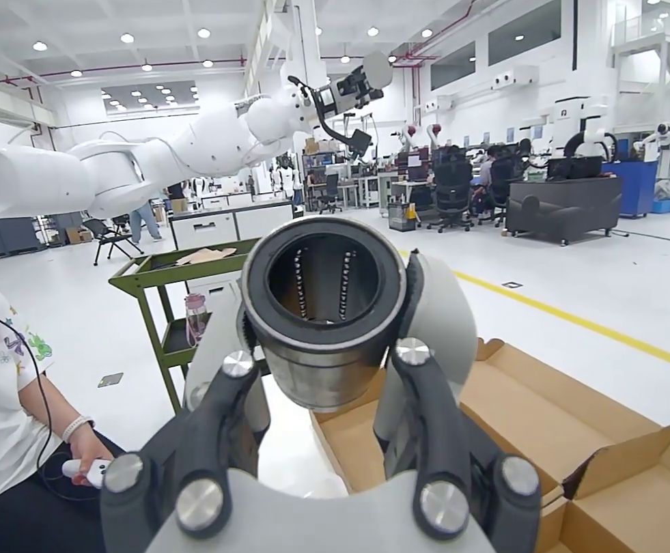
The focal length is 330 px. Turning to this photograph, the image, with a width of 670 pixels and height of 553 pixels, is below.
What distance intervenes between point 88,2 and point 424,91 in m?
5.513

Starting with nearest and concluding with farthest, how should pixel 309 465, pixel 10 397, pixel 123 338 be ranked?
pixel 309 465
pixel 10 397
pixel 123 338

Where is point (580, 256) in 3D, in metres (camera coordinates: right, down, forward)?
(2.185, -0.182, 2.838)

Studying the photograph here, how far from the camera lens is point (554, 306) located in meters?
2.062

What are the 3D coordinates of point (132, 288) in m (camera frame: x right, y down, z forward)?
(-0.714, 0.041, 1.134)

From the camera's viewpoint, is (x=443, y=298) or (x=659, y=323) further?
(x=659, y=323)

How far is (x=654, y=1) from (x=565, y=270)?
4.583 metres

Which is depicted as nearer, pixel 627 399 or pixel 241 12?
pixel 627 399

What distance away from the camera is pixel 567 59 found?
4591mm

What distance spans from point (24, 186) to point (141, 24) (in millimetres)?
6354

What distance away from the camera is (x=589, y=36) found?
4.271 metres

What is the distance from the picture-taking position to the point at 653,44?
12.576 ft

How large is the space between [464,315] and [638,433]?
1.921ft

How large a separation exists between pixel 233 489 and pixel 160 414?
6.498 feet

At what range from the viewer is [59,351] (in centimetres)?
254.2

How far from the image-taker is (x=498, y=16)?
17.577 ft

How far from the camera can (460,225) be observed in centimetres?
473.2

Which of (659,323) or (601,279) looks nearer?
(659,323)

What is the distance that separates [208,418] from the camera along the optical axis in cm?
7.3

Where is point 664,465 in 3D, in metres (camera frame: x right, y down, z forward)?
(0.442, 0.254, 0.394)

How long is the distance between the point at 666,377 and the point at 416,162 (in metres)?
4.457

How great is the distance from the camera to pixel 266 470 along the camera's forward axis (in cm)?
51.6

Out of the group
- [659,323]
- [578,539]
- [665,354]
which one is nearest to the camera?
[578,539]
